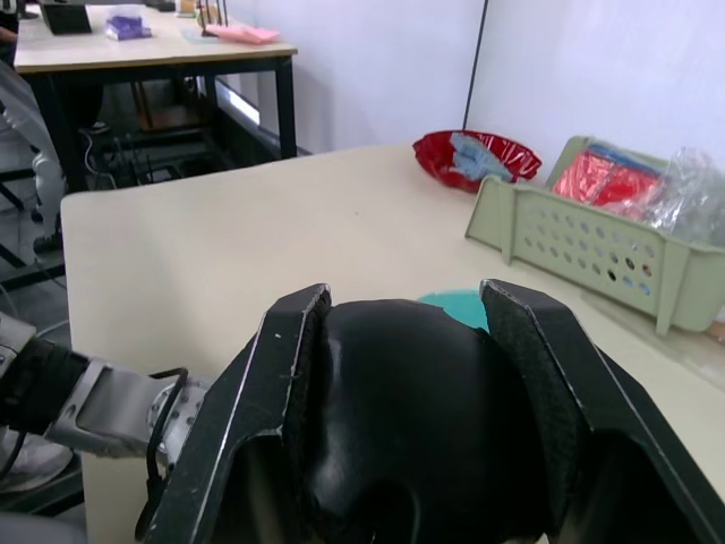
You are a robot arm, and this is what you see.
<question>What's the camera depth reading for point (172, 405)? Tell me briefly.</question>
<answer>Point (172, 405) sits 315mm from the camera.</answer>
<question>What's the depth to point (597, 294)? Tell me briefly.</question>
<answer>The distance from the camera to point (597, 294) is 568mm.</answer>
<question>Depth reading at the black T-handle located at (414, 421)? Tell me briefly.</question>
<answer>The black T-handle located at (414, 421) sits 66mm from the camera.</answer>
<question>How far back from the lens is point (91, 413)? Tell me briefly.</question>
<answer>The range from the camera to point (91, 413) is 305mm.</answer>
